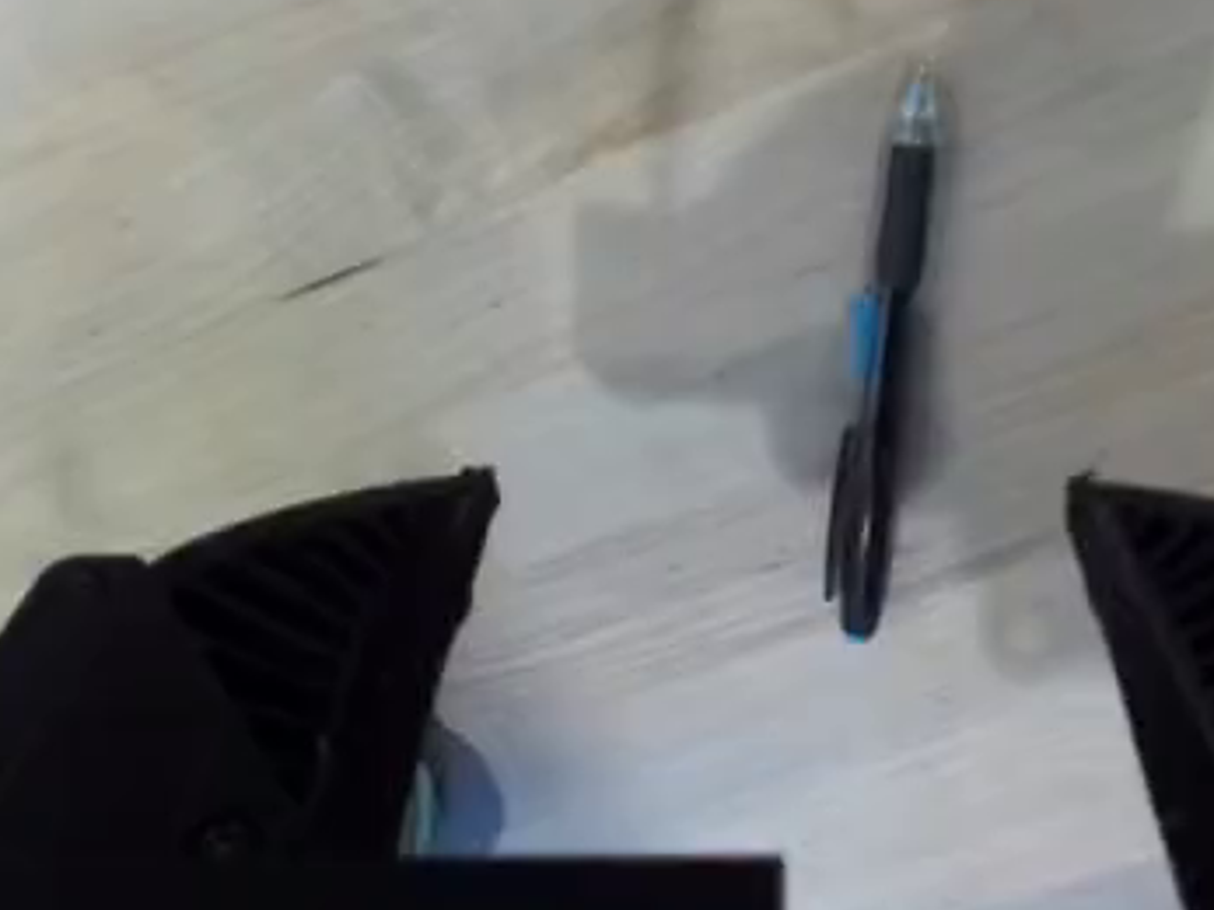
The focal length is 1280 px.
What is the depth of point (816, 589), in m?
0.341
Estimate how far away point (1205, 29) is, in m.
0.298
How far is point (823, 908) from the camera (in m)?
0.365
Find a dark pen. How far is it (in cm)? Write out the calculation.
Location: (865, 488)
Edges: (846, 630), (916, 68)
Span in the image = √((916 − 846)² + (630 − 68)²) = 566 px
Actual span ≈ 14.3 cm
Distance = focal length × actual span ÷ span in the image = 1280 × 14.3 ÷ 566 = 32.3 cm
